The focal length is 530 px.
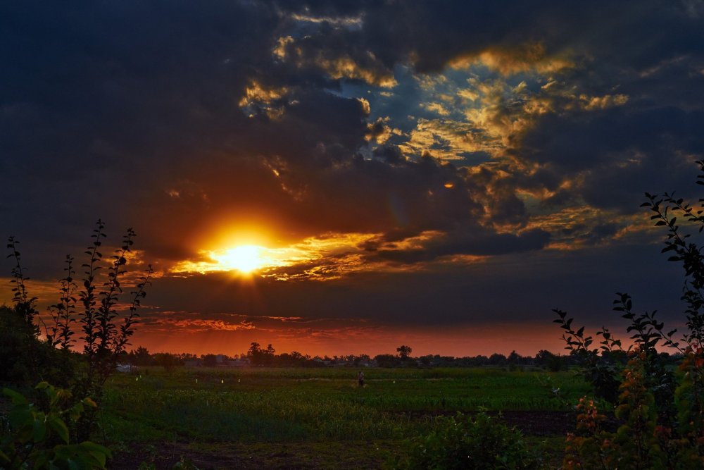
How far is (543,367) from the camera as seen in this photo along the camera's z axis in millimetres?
5758

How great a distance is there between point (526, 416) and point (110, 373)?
2527 centimetres

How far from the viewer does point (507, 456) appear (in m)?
7.79

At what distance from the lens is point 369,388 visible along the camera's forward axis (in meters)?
48.8

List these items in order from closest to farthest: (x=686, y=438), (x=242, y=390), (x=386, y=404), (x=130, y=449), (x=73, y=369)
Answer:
(x=686, y=438) → (x=73, y=369) → (x=130, y=449) → (x=386, y=404) → (x=242, y=390)

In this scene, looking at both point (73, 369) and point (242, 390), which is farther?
point (242, 390)

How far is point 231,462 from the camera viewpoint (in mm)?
15234

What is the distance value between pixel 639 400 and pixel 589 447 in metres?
0.65

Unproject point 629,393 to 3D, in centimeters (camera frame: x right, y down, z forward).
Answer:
(250, 143, 473)

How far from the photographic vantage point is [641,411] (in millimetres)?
4473

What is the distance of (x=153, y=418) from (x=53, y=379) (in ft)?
36.1

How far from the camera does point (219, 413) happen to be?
23.4 metres

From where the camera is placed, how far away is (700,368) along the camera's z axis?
435cm

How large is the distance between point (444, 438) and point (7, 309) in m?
31.9

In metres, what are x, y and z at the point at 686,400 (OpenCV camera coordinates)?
(2.84, 1.40, 4.45)

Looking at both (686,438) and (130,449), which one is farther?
(130,449)

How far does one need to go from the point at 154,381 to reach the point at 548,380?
140ft

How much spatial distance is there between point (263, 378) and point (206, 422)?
44779mm

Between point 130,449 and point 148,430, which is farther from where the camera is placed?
point 148,430

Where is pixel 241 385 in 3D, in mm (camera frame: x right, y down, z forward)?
(-9816, 13422, 46781)

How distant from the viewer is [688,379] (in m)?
4.18

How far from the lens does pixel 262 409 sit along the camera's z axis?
25.1m

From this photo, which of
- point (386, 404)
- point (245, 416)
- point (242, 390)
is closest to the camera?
point (245, 416)
